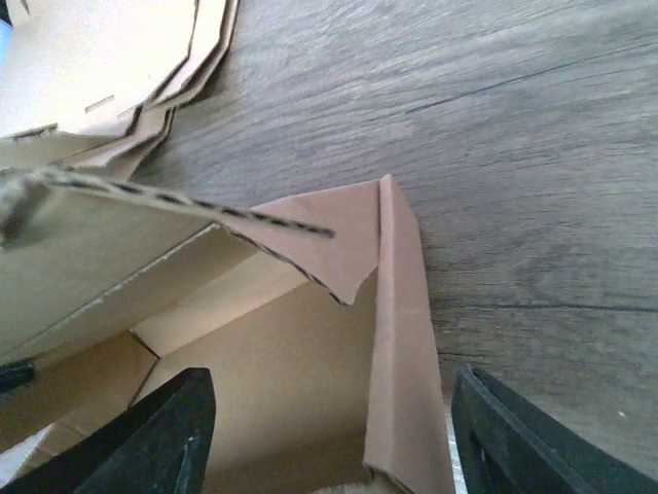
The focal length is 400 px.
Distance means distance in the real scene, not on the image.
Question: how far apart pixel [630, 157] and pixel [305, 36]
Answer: About 0.211 metres.

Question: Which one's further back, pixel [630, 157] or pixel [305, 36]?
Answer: Pixel [305, 36].

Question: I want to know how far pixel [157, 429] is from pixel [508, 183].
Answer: About 0.161 metres.

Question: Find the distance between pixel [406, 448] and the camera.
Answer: About 0.081 metres.

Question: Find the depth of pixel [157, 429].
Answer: About 0.071 metres.

